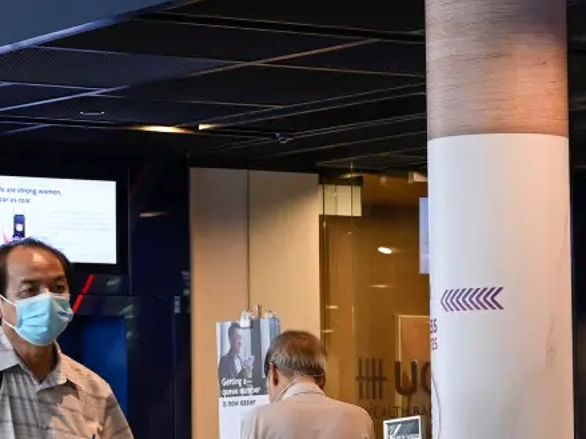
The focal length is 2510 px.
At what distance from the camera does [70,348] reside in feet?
42.1

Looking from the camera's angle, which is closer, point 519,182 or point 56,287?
point 56,287

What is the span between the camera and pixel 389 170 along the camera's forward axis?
13.4 meters

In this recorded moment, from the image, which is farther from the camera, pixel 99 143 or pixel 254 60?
pixel 99 143

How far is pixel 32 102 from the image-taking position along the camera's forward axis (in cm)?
1124

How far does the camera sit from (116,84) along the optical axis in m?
10.7

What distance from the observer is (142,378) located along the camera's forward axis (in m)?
12.8

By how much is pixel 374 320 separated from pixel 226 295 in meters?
0.83

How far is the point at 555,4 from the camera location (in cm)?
794

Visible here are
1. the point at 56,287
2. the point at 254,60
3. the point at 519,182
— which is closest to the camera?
the point at 56,287

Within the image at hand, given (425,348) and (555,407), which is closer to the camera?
(555,407)

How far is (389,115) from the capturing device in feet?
38.7

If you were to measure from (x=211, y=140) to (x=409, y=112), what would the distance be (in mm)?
1346

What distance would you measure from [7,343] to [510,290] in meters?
2.18

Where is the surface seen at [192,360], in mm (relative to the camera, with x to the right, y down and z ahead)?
(-516, 729, 12939)

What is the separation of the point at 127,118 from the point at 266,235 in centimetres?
155

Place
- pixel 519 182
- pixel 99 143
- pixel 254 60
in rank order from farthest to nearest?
pixel 99 143 → pixel 254 60 → pixel 519 182

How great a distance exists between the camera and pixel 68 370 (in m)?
6.32

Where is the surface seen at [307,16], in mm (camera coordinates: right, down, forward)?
(54, -747, 9244)

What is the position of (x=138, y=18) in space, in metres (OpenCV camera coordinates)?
(-0.56, -0.72, 9.01)

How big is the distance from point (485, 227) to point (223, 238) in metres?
5.32

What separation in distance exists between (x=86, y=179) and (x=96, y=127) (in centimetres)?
68

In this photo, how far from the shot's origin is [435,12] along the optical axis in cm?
798
